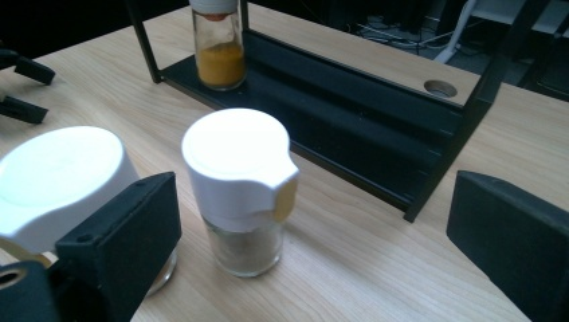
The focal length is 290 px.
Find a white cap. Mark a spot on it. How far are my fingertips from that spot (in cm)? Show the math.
Where the fingertips would meet: at (306, 183), depth ≈ 11.2 cm
White cap: at (242, 167), depth ≈ 14.8 cm
Ahead = object depth - fingertip depth = 14.8 - 11.2 = 3.6 cm
Right of the fingertips ≈ -3.0 cm
Down from the fingertips ≈ -0.6 cm
Distance = √(ahead² + right² + down²) = √(3.6² + (-3.0)² + (-0.6)²) = 4.7 cm
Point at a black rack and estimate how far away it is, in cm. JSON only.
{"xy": [377, 130], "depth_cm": 35.0}
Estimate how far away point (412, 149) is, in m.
0.330
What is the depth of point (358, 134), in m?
0.344
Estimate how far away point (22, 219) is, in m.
0.124
